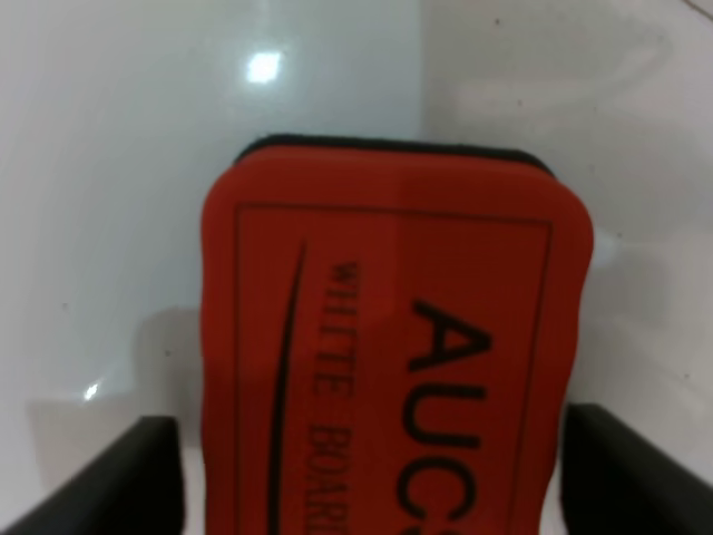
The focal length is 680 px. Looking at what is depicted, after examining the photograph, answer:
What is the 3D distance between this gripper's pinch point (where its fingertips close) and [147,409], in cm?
4.6

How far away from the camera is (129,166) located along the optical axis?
0.120m

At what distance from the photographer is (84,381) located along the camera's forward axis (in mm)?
133

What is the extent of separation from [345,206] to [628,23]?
5.6cm

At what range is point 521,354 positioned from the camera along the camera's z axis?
0.102 m

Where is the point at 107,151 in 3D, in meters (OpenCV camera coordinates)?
(-0.044, -0.021, 0.119)

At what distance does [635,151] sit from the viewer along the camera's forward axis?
116 millimetres

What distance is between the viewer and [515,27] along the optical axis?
0.364ft

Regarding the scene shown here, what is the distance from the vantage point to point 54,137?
11.9 centimetres

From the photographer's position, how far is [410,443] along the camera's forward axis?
0.106 meters

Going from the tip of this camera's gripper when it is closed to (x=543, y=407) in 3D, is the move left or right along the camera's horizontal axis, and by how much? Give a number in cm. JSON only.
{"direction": "right", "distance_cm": 2.6}

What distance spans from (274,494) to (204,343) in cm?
2.8

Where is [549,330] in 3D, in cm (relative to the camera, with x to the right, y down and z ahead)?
(2.8, 0.9, 10.2)

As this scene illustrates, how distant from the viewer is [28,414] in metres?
0.136

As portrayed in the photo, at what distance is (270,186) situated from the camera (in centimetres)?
9.6

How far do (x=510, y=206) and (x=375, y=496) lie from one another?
51 millimetres

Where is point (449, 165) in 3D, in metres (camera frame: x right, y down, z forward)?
(0.013, -0.015, 0.096)

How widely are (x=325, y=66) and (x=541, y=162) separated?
0.131 ft

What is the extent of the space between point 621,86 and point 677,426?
6.5cm

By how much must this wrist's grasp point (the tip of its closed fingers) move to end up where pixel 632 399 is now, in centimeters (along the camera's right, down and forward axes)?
(4.9, -0.5, 0.9)
